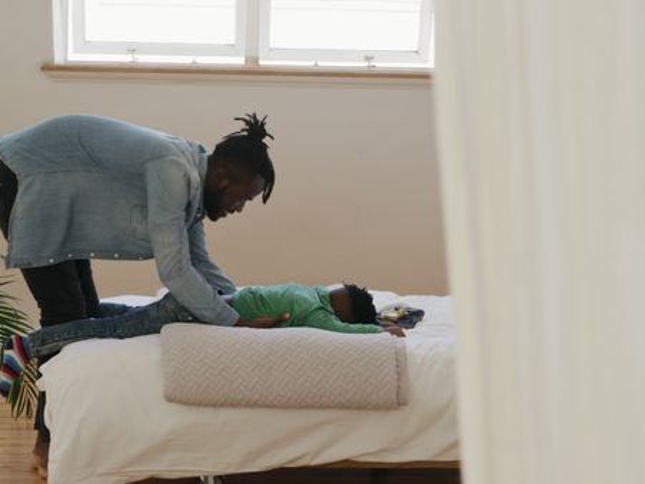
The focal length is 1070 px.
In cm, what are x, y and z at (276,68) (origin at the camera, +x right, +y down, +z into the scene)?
(-19, -74, 452)

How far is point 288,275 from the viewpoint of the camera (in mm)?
4626

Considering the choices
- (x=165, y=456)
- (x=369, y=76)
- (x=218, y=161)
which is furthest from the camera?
(x=369, y=76)

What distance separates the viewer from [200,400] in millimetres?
2221

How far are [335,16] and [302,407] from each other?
2.87 m

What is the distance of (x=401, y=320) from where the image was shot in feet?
9.67

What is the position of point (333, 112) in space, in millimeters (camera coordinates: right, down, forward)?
(49, -555, 4566)

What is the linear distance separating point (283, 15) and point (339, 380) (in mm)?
2840

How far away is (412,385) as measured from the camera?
2.28 metres

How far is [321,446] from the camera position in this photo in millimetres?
2242

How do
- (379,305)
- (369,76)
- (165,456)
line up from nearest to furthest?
1. (165,456)
2. (379,305)
3. (369,76)

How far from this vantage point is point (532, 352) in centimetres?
63

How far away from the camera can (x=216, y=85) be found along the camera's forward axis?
453cm

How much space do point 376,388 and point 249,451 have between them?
0.30 metres

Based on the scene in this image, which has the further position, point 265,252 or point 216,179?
point 265,252

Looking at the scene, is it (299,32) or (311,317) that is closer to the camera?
(311,317)

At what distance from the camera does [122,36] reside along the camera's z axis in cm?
472

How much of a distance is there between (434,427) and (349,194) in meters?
2.42

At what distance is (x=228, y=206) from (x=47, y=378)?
0.61 meters

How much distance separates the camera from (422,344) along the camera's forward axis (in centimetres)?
240

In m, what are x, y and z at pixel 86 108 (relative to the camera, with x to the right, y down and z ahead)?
(-1.00, -0.57, 4.53)

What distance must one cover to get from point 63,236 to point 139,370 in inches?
19.0
